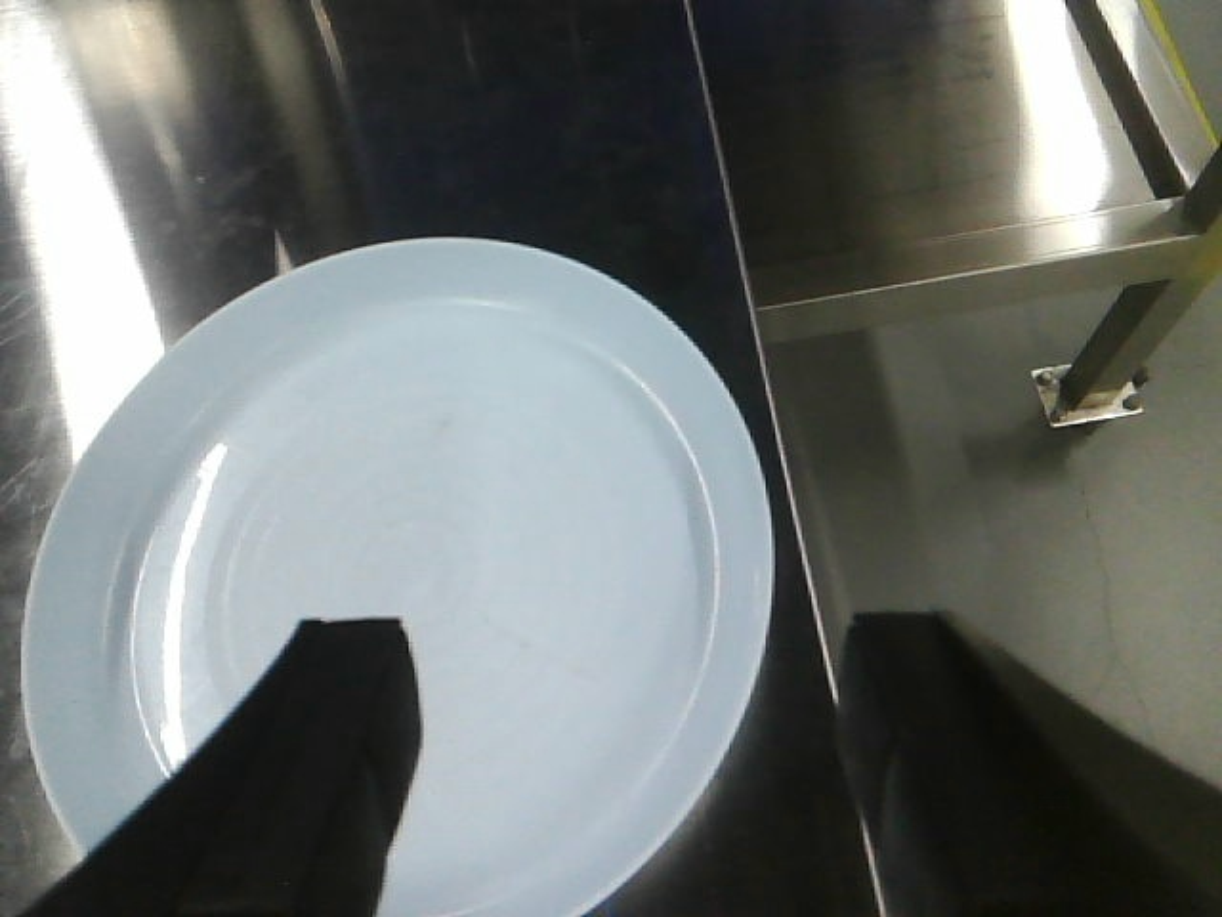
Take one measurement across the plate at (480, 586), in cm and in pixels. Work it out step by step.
True size ≈ 18.4 cm
Endpoints: (63, 493), (760, 649)
Size in the image = √((760 − 63)² + (649 − 493)²) = 714 px
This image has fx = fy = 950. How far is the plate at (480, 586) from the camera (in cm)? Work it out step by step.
Depth = focal length × true size ÷ size in the image = 950 × 18.4 ÷ 714 = 24.5 cm
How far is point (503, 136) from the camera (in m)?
0.315
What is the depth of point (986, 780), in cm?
8.5
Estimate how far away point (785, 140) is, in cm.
82.8
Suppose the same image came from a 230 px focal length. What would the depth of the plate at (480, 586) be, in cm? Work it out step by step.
Depth = focal length × true size ÷ size in the image = 230 × 18.4 ÷ 714 = 5.9 cm
